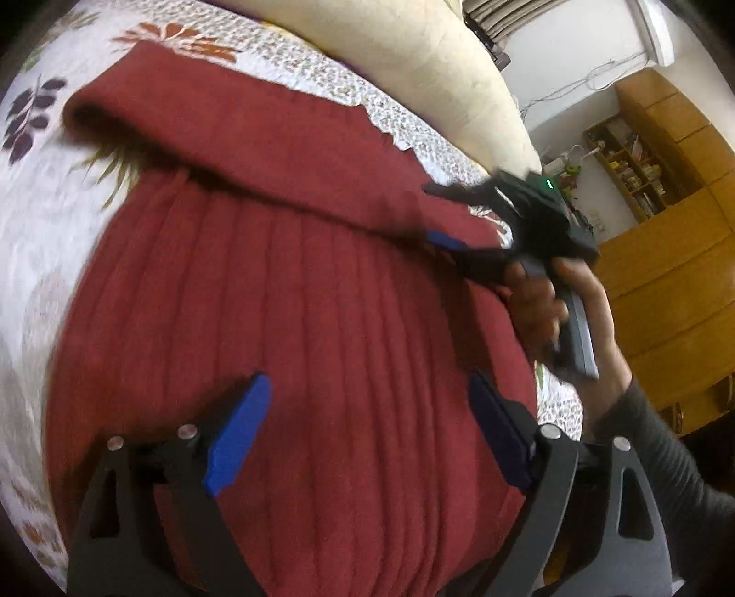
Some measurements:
What's the depth to the surface at 240,227?
[a] 1361 millimeters
[b] 289 millimeters
[c] 133 millimeters
[d] 627 millimeters
c
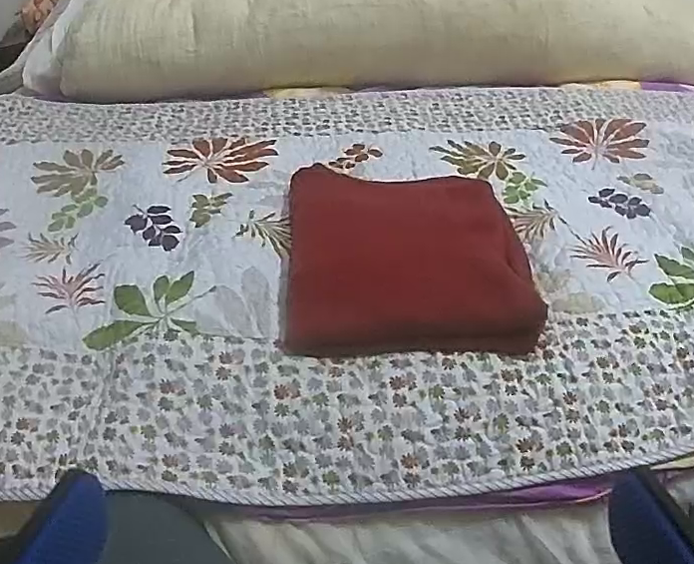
What's the depth to the surface at 425,174?
[a] 523 millimeters
[b] 334 millimeters
[c] 819 millimeters
[d] 214 millimeters
c
